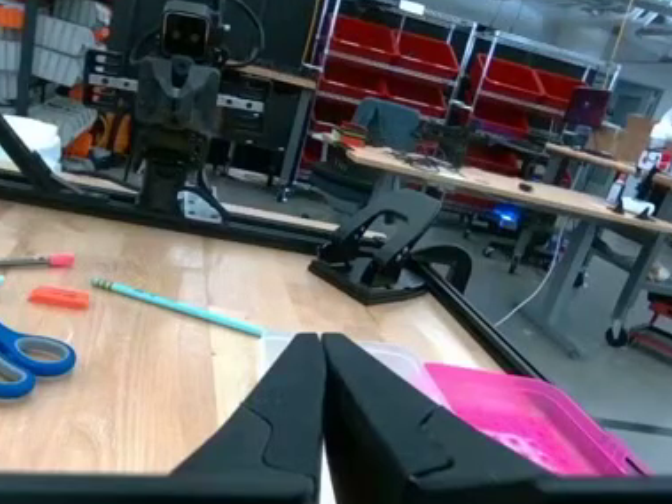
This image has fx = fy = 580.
camera depth of pixel (655, 306) = 351 centimeters
further back: pixel (644, 59) or pixel (350, 201) = Pixel (644, 59)
distance from pixel (318, 385) to pixel (665, 435) = 290 centimeters
